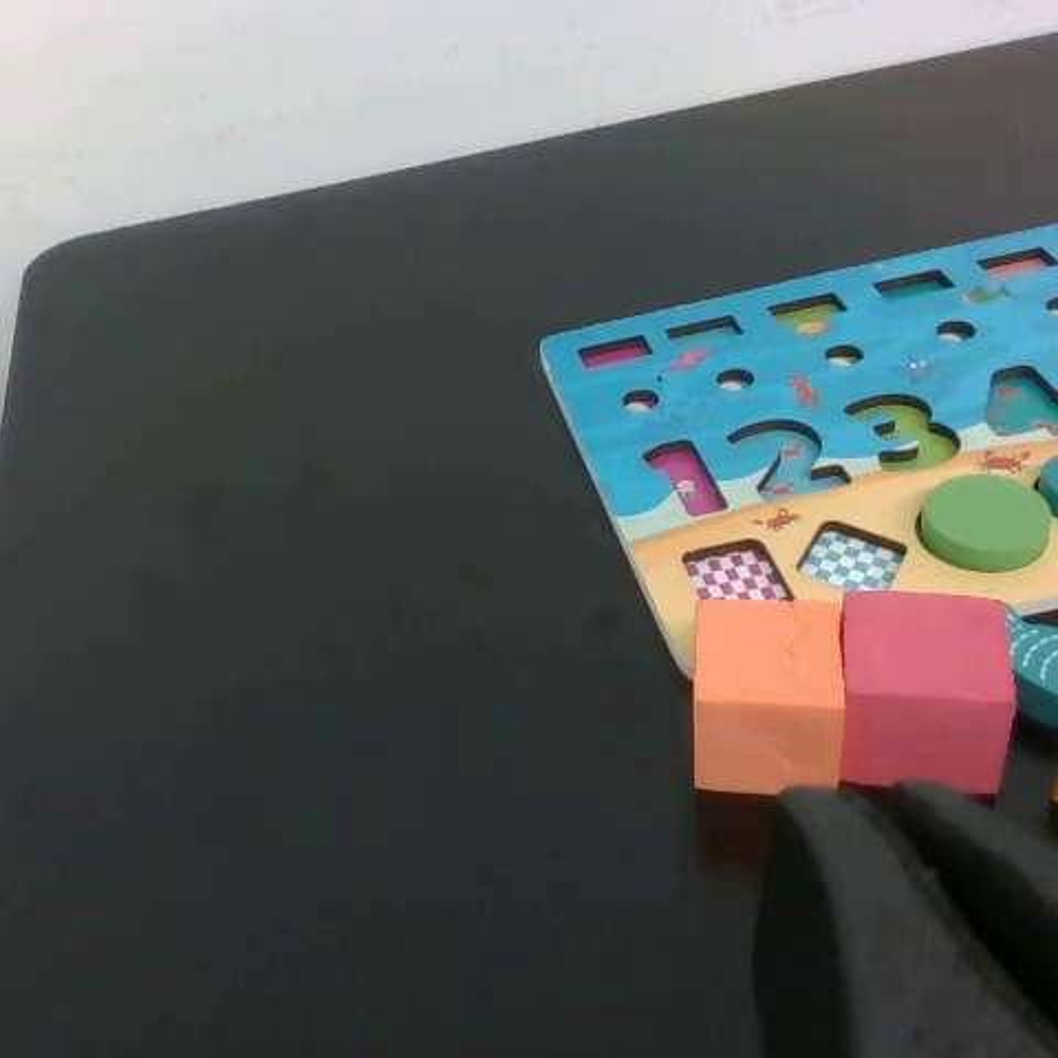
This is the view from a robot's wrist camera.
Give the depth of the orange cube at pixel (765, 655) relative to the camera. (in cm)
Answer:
32.4 cm.
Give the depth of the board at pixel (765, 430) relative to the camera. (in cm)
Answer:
43.3 cm.
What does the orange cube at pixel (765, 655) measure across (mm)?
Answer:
33 mm.
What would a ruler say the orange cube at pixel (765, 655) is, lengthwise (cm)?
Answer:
4.6 cm.
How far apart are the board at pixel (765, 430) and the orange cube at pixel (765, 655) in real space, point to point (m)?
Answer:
0.130 m.
